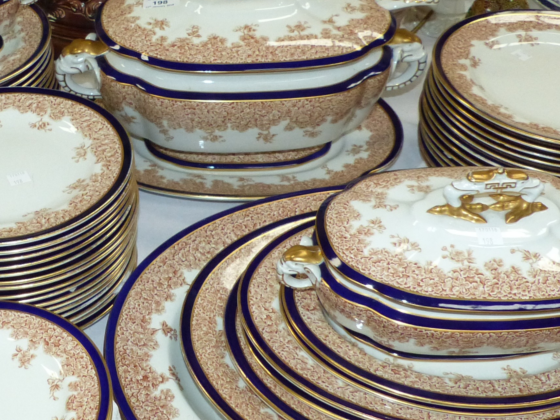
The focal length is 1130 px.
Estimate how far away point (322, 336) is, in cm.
82.4
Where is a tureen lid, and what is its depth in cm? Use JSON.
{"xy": [479, 238], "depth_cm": 77.8}
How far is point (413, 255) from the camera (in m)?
0.78
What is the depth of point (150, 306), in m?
0.94
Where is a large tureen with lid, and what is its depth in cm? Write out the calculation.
Position in the image: (244, 57)
Opposite edges: (56, 67), (419, 43)
Size in pixels = √((419 - 56)² + (67 - 43)²) = 364 px
Real size ≈ 33.3 cm
Depth = focal length × real size / size in pixels = 1130 × 33.3 / 364 = 103.4 cm
